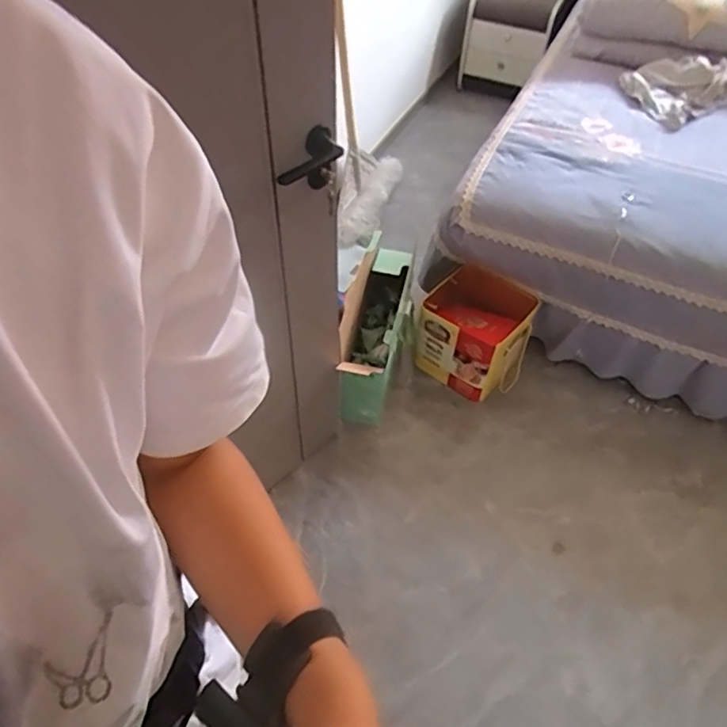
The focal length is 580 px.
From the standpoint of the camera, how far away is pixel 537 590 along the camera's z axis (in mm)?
1284

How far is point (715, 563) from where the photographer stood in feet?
4.352

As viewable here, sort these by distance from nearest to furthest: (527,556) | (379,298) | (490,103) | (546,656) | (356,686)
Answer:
(356,686)
(546,656)
(527,556)
(379,298)
(490,103)

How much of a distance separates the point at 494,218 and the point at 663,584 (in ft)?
3.078

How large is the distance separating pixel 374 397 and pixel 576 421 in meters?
0.544

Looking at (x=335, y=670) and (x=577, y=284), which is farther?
(x=577, y=284)

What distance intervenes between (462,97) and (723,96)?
916 millimetres

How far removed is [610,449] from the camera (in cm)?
149.9

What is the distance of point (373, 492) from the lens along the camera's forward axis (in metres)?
1.465

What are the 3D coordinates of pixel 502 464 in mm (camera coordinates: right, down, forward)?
(353, 257, 1468)

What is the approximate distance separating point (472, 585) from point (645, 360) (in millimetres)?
726

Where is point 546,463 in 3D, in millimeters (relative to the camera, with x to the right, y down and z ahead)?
(464, 255, 1469)

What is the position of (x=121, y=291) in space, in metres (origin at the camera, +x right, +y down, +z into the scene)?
(-0.101, -0.030, 0.240)

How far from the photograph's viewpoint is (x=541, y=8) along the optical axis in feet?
6.699

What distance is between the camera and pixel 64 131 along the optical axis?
0.729 feet

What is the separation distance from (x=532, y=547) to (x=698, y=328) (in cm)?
65.0

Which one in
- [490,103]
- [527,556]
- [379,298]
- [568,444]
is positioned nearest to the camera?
[527,556]

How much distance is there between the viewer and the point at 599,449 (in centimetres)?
150.2

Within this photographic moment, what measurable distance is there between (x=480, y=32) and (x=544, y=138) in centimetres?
86.9

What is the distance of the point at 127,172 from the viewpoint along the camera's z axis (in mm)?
237

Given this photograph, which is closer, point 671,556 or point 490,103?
point 671,556

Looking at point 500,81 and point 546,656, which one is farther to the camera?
point 500,81

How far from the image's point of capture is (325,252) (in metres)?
1.047
